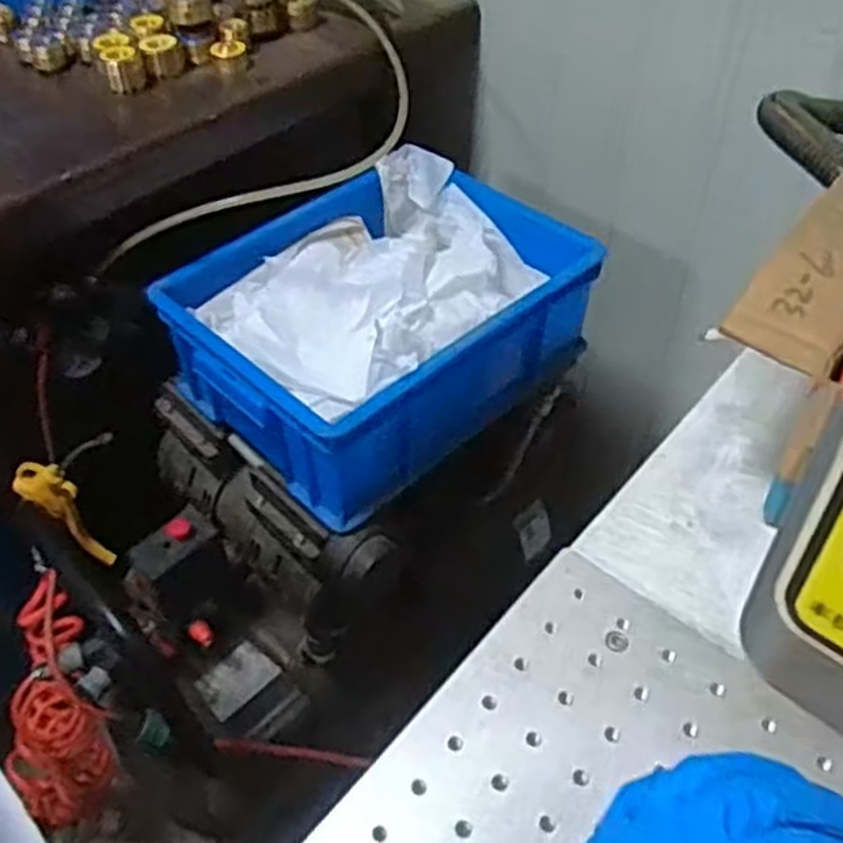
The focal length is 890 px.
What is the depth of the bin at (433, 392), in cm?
81.4
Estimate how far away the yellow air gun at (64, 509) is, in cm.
87.1
